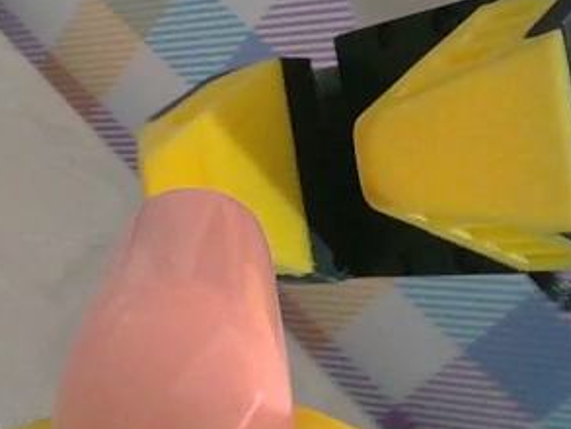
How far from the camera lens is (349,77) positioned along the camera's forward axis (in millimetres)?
213

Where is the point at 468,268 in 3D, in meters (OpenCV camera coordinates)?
(0.045, 0.013, 0.204)

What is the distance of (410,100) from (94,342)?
8.3cm

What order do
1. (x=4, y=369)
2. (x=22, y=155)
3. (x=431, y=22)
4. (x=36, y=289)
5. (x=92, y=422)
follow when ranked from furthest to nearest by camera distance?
(x=22, y=155) > (x=36, y=289) > (x=4, y=369) > (x=431, y=22) > (x=92, y=422)

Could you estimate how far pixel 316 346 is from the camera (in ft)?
2.621

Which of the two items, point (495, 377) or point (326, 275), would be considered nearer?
point (326, 275)

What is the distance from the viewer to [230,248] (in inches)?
3.14

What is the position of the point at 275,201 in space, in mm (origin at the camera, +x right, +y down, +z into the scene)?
(-3, -3, 192)

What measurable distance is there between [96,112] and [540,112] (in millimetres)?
750

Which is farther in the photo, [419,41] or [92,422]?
[419,41]

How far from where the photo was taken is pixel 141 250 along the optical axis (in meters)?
0.079

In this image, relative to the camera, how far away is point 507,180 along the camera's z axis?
13.3 centimetres

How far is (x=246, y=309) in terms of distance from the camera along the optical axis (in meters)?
0.068

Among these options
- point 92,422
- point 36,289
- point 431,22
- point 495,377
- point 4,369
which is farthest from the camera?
point 495,377

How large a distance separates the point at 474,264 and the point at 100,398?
156 mm

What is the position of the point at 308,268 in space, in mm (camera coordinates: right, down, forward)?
(5, 14, 203)

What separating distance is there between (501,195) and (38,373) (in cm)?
41.7

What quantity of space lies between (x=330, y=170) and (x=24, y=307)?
366mm

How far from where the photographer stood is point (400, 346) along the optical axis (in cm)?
76.8

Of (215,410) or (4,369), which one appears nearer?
(215,410)

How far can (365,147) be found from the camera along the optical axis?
133 millimetres

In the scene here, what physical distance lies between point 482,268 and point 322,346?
23.85 inches

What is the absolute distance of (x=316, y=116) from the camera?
0.698 ft
